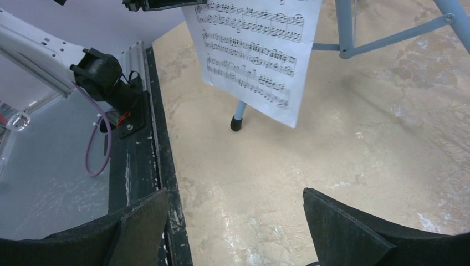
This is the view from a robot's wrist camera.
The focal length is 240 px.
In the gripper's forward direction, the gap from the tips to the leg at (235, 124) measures 9.5 in.
